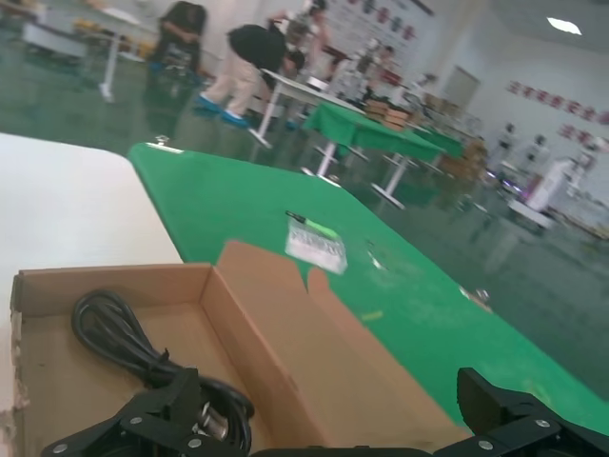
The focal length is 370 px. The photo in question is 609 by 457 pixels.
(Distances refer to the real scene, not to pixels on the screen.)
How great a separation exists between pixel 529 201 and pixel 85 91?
4698mm

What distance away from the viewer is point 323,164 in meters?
2.998

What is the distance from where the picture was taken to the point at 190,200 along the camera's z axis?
62.9 centimetres

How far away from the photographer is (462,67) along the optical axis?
5.415 meters

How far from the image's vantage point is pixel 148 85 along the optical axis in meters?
3.893

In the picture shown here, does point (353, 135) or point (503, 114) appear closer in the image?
point (353, 135)

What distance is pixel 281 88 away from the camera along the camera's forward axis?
3.502m

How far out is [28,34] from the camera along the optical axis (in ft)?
10.858

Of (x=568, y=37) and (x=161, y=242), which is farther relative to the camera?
(x=568, y=37)

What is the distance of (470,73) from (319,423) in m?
6.148

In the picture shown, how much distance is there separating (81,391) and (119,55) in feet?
15.303

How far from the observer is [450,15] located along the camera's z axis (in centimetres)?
527.6

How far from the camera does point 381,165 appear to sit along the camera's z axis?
4.650 meters

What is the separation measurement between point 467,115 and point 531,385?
567.0 centimetres

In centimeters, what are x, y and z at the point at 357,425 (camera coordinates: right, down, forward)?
(4.2, 16.2, 30.7)

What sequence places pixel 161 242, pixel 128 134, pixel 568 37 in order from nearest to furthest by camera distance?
pixel 161 242 → pixel 128 134 → pixel 568 37

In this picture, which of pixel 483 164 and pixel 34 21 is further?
pixel 483 164

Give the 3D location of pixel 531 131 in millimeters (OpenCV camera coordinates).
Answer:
(3048, -1331, 5001)

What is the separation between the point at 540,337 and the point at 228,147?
8.763 ft

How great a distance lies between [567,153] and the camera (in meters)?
4.694

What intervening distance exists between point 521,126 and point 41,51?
5.654m

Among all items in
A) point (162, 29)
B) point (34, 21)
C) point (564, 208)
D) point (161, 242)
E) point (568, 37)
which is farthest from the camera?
point (568, 37)

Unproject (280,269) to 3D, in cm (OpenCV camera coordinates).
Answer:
(-3.5, 5.3, 49.9)
